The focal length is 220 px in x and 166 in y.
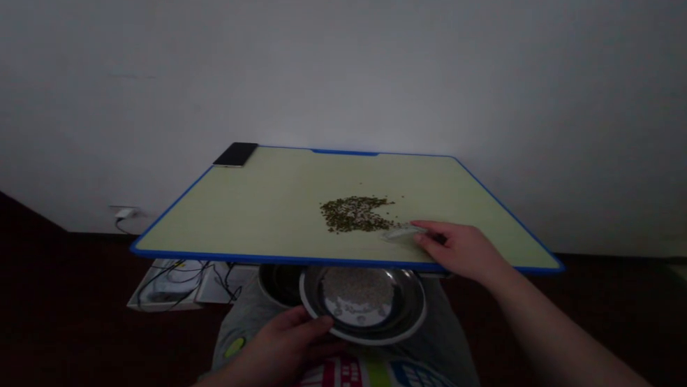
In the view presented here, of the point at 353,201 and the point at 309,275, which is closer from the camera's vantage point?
the point at 309,275

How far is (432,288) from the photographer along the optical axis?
45.0 cm

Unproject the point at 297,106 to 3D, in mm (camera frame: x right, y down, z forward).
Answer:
(-124, -309, 594)

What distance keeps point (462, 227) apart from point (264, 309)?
0.36 meters

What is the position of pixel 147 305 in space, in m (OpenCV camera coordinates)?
(-0.673, 0.511, 0.714)

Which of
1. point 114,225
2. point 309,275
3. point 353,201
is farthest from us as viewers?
point 114,225

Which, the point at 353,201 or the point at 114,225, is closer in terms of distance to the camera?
the point at 353,201

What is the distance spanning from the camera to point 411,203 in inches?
17.95

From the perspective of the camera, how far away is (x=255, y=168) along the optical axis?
0.51m

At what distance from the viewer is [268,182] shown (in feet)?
1.55

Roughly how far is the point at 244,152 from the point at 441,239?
20.12 inches

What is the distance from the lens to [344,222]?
38.2 centimetres

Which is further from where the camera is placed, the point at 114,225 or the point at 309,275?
the point at 114,225

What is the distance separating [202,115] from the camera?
68.5 centimetres

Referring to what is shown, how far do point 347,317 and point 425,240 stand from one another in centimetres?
18.3

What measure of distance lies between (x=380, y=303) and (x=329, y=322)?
0.378 ft

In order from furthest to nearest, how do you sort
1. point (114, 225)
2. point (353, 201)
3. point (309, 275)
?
1. point (114, 225)
2. point (353, 201)
3. point (309, 275)

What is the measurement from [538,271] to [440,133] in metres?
0.47

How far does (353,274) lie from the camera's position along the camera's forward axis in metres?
0.37

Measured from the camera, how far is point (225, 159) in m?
0.53

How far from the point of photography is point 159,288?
0.81 meters

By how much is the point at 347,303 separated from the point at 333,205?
0.684 ft

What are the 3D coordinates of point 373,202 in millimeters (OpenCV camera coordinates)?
(58, 25, 441)
